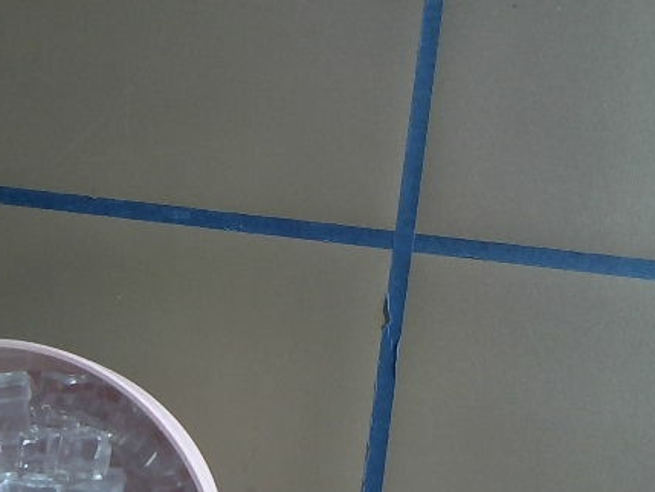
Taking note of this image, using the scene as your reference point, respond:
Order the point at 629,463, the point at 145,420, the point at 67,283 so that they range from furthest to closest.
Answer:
the point at 67,283 > the point at 629,463 > the point at 145,420

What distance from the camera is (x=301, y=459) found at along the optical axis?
368 mm

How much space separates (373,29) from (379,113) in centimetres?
4.7

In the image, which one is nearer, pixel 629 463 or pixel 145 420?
pixel 145 420

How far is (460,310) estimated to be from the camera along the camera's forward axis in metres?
0.369

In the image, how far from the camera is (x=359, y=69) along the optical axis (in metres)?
0.387

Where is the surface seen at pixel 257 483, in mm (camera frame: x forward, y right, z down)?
(369, -37, 125)

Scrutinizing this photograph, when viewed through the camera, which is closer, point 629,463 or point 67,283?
point 629,463

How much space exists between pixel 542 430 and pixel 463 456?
4.3cm

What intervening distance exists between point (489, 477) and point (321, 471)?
0.284 feet

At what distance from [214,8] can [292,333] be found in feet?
0.610

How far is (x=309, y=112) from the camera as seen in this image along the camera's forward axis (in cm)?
38.7

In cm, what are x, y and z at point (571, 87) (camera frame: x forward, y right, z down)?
(37.6, 12.9, -8.3)

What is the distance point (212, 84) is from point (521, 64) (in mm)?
167

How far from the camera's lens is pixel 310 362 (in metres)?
0.373

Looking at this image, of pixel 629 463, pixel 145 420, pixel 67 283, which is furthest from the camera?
pixel 67 283

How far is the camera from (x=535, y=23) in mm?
381

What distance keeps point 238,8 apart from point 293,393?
8.41 inches

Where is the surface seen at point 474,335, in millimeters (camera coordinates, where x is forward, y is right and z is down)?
(367, 76, 47)

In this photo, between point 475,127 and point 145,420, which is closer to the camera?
point 145,420

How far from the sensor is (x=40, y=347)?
0.285m

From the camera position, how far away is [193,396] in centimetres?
37.6

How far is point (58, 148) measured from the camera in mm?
397
